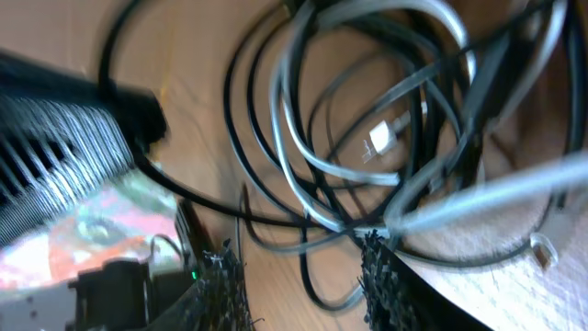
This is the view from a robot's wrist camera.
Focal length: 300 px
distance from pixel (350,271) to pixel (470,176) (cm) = 11
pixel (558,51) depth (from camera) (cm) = 12
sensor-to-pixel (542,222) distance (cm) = 12
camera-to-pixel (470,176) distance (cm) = 15
